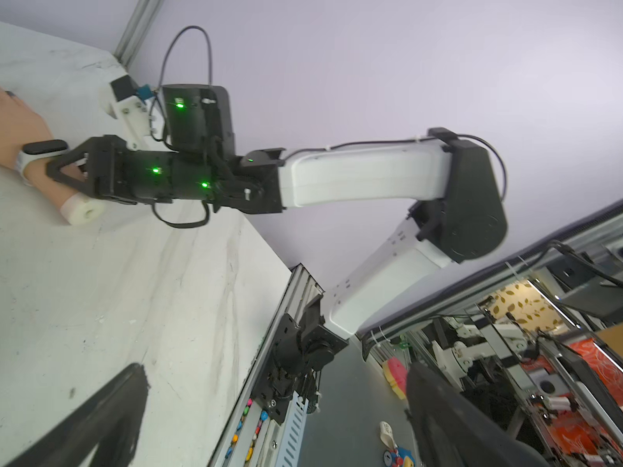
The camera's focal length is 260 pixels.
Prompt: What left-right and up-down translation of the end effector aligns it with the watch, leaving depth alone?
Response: 29 centimeters to the left; 2 centimeters up

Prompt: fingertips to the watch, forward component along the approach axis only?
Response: 28 centimeters

